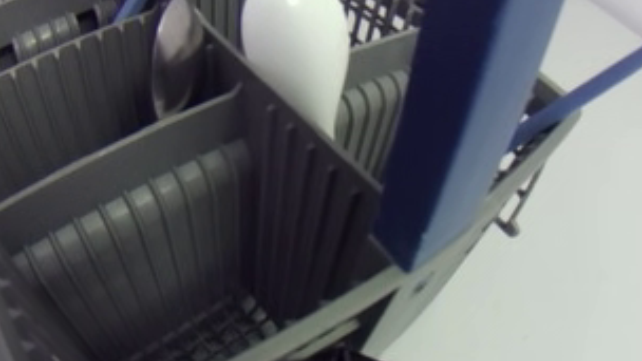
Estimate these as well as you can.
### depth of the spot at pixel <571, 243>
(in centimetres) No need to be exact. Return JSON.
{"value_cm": 25}

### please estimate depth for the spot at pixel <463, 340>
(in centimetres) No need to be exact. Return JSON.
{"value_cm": 20}

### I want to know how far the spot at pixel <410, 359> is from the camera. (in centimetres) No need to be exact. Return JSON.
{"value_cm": 19}

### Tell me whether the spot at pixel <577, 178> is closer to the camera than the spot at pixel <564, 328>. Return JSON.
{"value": false}

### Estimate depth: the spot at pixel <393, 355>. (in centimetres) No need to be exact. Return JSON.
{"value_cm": 19}

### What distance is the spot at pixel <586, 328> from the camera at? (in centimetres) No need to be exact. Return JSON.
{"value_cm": 21}

